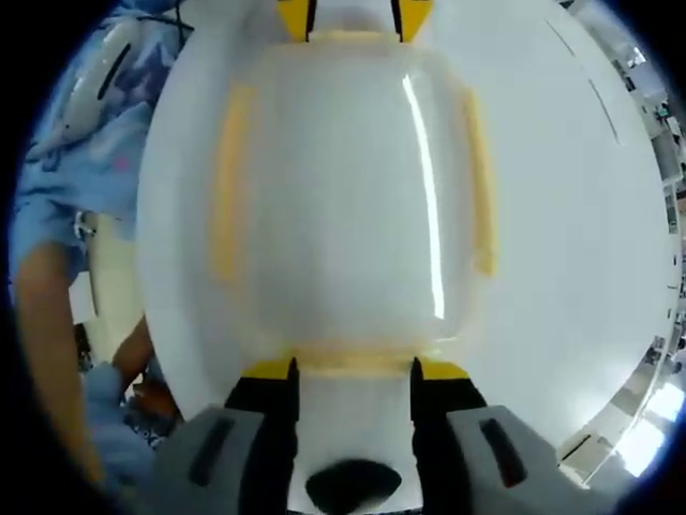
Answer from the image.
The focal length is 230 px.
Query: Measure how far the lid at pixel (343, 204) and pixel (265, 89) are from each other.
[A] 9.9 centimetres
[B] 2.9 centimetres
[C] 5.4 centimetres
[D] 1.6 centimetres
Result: [A] 9.9 centimetres
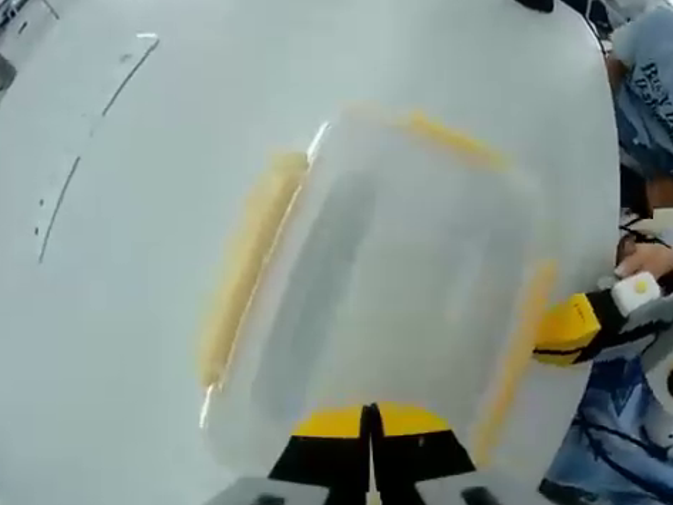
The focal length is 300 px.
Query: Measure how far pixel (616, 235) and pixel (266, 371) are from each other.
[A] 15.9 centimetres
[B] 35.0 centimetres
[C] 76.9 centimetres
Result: [B] 35.0 centimetres
